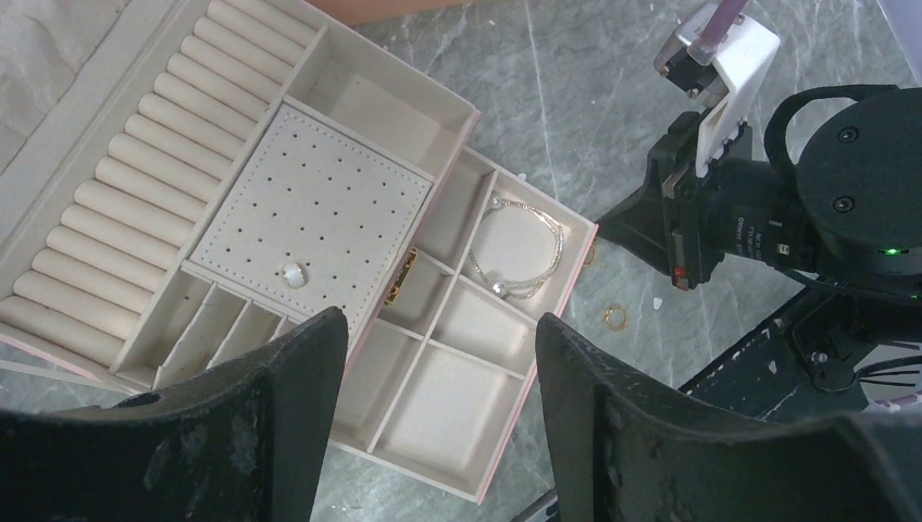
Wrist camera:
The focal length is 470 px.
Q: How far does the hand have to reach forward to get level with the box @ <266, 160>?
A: 12.7 centimetres
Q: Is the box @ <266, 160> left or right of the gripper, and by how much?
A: 10.2 centimetres to the left
